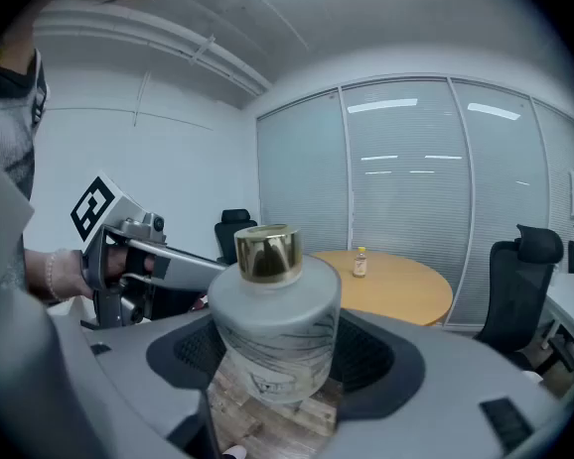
Prompt: How far is the container at 275,325 from where the picture was taken (mm)? Format: JSON
Response: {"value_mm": 53}

Prompt: How much is the distance from point 159,193 to the container at 275,325 (mm)? Format: JSON
Response: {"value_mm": 1550}

Prompt: Determine whether point 380,240 is located at a distance greater than 700 millimetres from the camera. Format: JSON
Response: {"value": true}

Prompt: Compared with point 386,279, is point 287,263 farther from the camera? Format: JSON
Response: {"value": false}

Prompt: From the camera, how far is point 181,114 (mm)? Format: JSON
Response: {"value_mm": 1087}

